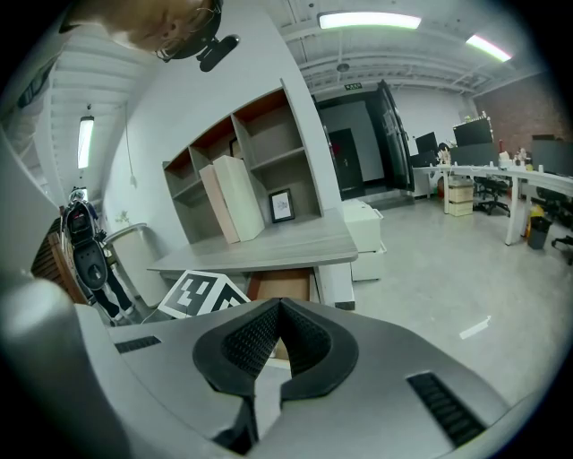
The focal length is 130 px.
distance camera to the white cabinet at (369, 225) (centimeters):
84.5
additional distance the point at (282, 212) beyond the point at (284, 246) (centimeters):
30.4
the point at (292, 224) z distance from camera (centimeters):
54.3
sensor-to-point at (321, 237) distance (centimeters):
34.0
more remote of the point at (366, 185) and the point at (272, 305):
point at (366, 185)
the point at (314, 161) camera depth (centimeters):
57.3
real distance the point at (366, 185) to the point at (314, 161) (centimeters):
382.8
